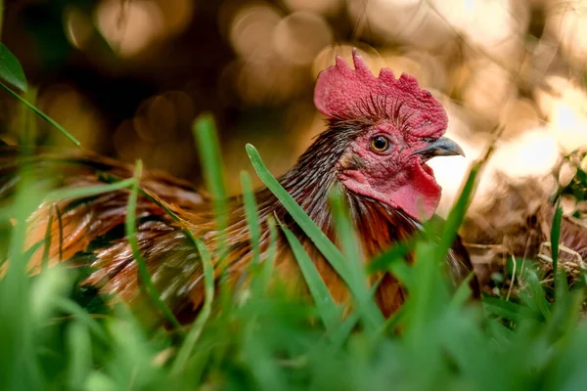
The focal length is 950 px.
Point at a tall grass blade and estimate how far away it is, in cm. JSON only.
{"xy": [138, 254], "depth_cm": 41.3}
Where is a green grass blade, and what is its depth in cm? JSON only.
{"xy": [313, 234], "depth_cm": 42.7}
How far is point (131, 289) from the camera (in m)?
0.473
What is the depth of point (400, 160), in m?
0.534
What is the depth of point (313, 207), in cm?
51.2
